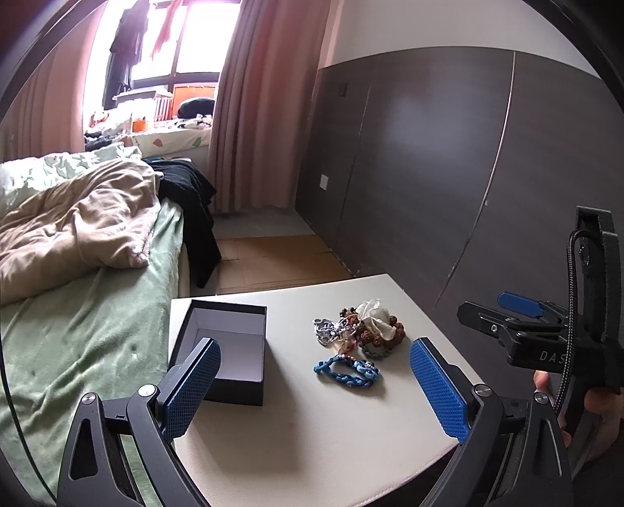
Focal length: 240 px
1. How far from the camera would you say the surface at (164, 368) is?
About 26.4 cm.
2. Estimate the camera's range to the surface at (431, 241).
About 79.5 cm.
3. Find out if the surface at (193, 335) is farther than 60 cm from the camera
No.
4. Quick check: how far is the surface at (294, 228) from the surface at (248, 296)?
About 130.9 cm.
